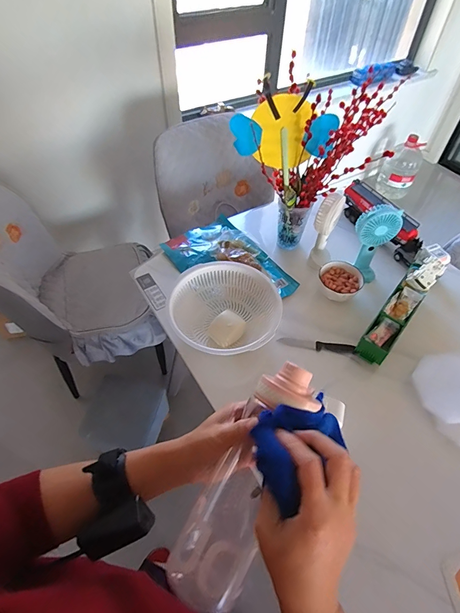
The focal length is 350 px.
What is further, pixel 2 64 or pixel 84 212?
pixel 84 212

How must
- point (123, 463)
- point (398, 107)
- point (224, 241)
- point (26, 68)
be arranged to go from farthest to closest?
point (398, 107) > point (26, 68) > point (224, 241) > point (123, 463)

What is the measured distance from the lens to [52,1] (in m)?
0.982

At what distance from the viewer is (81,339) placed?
114.4 centimetres

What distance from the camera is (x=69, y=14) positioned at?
3.406ft

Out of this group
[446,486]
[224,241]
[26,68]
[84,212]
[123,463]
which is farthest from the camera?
[84,212]

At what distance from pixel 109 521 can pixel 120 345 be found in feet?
2.952

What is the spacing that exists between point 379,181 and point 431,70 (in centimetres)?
62.8

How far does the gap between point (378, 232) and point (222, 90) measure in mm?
1210

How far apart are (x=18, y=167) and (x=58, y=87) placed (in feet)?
1.076

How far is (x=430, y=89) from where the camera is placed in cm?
209.9

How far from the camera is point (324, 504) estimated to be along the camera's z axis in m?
0.269

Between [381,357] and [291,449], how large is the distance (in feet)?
1.697

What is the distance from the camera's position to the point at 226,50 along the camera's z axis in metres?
1.496

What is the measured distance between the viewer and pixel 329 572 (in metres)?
0.269

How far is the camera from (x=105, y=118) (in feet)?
4.380

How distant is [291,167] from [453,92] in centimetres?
219.6

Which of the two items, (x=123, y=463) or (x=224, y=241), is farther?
(x=224, y=241)

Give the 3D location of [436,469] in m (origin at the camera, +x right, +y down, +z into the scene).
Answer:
(0.402, 0.318, 0.679)

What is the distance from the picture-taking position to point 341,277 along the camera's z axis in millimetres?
874

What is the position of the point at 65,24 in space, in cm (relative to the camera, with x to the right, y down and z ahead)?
(-49.9, -85.7, 105.8)

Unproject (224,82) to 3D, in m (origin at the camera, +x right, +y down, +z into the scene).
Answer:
(-0.023, -1.029, 1.599)

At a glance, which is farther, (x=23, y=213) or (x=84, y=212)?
(x=84, y=212)
